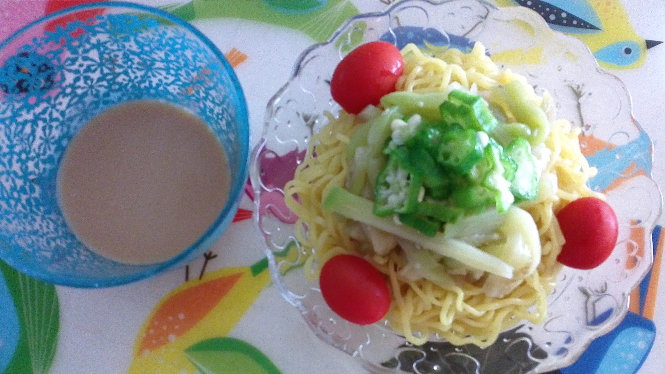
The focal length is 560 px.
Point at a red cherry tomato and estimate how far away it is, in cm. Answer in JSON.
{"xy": [366, 75], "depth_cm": 26.7}
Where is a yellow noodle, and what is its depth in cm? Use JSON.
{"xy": [425, 295], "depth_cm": 26.0}
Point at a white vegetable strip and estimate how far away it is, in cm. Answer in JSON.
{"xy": [412, 235], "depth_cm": 24.8}
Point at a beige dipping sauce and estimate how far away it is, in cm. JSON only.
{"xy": [142, 182], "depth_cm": 31.4}
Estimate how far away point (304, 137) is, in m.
0.305
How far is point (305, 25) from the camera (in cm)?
34.2
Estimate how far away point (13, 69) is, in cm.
29.0
